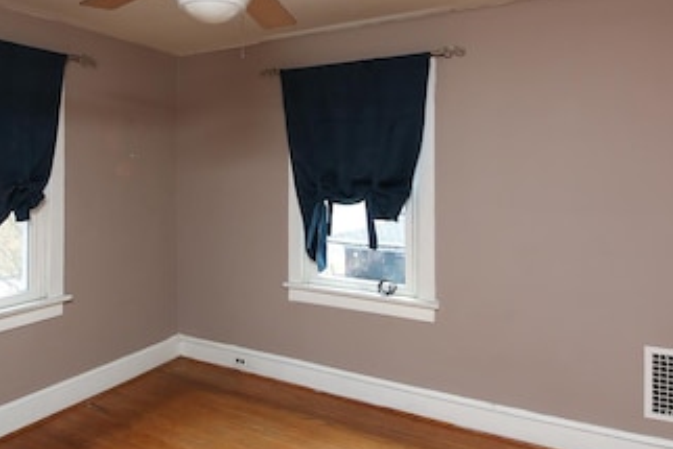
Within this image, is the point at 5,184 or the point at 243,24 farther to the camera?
the point at 243,24

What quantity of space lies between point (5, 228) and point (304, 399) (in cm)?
205

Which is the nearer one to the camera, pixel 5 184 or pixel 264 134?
pixel 5 184

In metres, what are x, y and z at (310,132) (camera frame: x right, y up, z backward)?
(-0.19, 0.60, -3.34)

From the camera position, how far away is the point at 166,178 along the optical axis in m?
3.80

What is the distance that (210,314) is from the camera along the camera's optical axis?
12.7 ft

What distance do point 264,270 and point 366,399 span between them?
105cm

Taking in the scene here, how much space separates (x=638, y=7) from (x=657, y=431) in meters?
2.00

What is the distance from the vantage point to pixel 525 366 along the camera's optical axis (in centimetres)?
300

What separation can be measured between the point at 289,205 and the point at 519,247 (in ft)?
4.70

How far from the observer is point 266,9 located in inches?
72.4

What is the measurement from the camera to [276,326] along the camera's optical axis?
12.0 ft

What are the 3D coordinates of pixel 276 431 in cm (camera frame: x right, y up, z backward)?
(-35, -111, -301)

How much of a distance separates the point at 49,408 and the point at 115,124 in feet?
5.81

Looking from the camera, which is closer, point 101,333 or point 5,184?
point 5,184

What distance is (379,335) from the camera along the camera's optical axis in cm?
336

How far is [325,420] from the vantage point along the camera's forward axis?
3177 mm

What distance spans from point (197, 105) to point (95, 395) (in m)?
2.07

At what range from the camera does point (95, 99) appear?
3165mm

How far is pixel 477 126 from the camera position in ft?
9.76

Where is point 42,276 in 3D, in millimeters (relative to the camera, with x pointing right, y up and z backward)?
(-1750, -302, -2998)
